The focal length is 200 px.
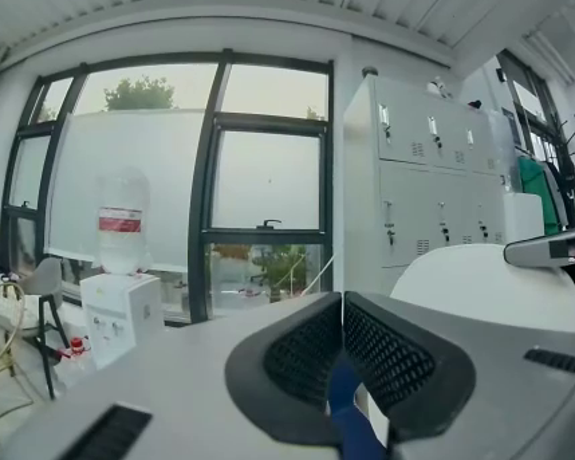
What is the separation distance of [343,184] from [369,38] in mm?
1444

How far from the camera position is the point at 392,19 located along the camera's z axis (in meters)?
1.064

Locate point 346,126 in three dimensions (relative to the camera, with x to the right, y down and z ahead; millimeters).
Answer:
(352, -652, 1132)

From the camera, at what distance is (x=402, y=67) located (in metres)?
1.262

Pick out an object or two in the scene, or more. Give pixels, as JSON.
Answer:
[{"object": "cushion", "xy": [492, 280]}]

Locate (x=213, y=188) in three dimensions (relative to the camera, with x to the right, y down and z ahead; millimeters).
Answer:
(-554, -293, 1510)

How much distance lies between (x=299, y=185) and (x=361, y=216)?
71.9cm

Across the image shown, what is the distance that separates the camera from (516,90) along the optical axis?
5.203ft

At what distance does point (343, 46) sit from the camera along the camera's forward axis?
4.016 ft

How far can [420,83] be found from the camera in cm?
126.9

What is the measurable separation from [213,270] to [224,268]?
3.30 inches

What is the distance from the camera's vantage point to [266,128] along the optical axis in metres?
1.485

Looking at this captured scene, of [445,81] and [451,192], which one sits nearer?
[451,192]

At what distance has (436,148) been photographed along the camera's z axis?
76.9cm

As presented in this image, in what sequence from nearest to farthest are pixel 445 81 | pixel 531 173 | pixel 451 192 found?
pixel 451 192 < pixel 531 173 < pixel 445 81

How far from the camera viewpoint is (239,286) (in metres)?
1.602

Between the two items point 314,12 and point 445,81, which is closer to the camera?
point 314,12

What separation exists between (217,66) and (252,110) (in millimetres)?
529
